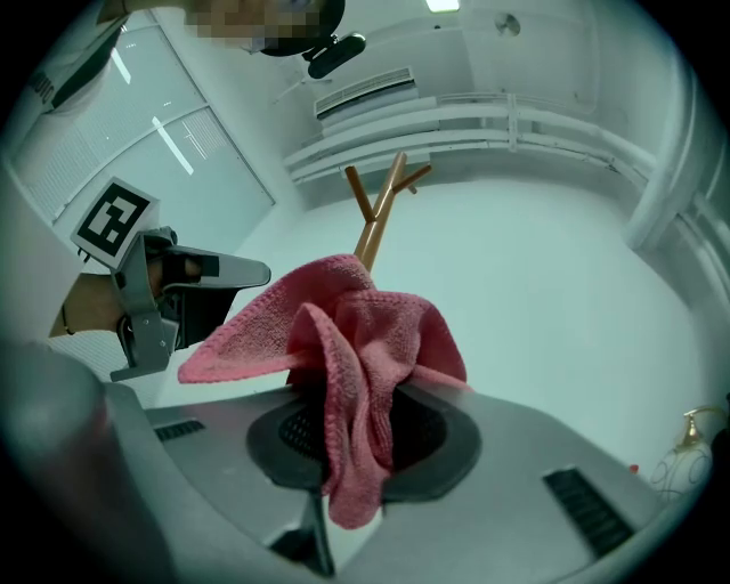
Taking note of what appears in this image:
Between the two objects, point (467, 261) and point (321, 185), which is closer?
point (467, 261)

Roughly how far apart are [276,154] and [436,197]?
165.7 centimetres

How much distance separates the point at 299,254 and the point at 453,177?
161.2 cm

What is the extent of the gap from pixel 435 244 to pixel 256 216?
1.649 m

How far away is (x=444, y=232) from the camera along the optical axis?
3.473ft

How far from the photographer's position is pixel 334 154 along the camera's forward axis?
4.559 feet

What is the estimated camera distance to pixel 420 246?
1.083 m

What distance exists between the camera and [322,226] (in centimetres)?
163.2

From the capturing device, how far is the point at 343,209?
1637mm

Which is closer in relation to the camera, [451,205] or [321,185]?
[451,205]

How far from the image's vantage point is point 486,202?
1.047 metres

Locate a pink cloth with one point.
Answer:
(367, 329)

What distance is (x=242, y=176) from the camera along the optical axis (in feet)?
4.000

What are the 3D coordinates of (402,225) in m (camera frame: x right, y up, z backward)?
(0.260, 0.501, -1.246)

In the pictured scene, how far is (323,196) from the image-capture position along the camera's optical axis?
196.5 cm

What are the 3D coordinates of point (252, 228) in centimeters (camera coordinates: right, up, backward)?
(-113.6, 62.0, -146.8)

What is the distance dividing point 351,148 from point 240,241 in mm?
1357

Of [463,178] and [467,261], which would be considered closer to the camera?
[467,261]

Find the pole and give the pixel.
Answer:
(367,243)
